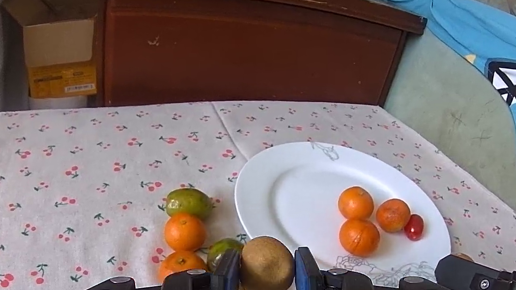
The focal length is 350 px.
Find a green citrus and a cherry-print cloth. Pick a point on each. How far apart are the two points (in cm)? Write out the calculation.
Green citrus: at (188, 203), depth ~ 25.7 cm
Cherry-print cloth: at (83, 177), depth ~ 28.2 cm
Gap across the image ~ 10.8 cm
Depth gap = 28.2 - 25.7 = 2.5 cm
Total distance = sqrt(gap across the image**2 + depth gap**2) = sqrt(10.8**2 + 2.5**2) = 11.1 cm
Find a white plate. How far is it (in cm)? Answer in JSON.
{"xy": [298, 195], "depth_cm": 32.0}
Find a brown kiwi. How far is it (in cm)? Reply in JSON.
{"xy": [268, 265], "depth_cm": 13.6}
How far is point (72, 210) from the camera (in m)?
0.248
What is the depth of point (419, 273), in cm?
25.7
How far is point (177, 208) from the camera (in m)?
0.256
